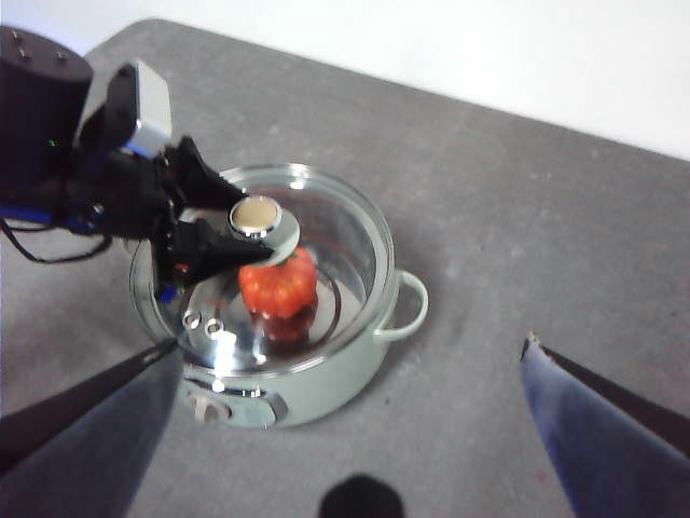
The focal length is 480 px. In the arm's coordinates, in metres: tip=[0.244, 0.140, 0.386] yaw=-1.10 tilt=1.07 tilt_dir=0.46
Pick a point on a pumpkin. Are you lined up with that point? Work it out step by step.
Pumpkin: pixel (279, 283)
Where the gripper would land if lowered straight down: below the image
Offset right in the image ≈ -0.062 m
Offset up in the image ≈ 0.215 m
Image right, in the arm's axes = (cos(yaw), sin(yaw)) = (cos(-1.10), sin(-1.10)) = (0.454, -0.891)
Image up, in the arm's axes = (-sin(yaw), cos(yaw)) = (0.891, 0.454)
Move = offset right * image right + offset up * image up = -0.062 * (0.454, -0.891) + 0.215 * (0.891, 0.454) = (0.163, 0.153) m
Target = tip + move = (0.244, 0.140) + (0.163, 0.153) = (0.407, 0.293) m
Length of the move = sqrt(0.163^2 + 0.153^2) = 0.224 m
Lined up (within 0.02 m)? 0.224 >= 0.02, so no
